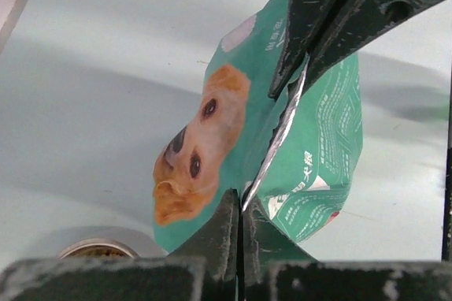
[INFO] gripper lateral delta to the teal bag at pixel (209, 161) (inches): 0.8 to the left
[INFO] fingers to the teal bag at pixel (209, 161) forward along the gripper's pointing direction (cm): 4.5
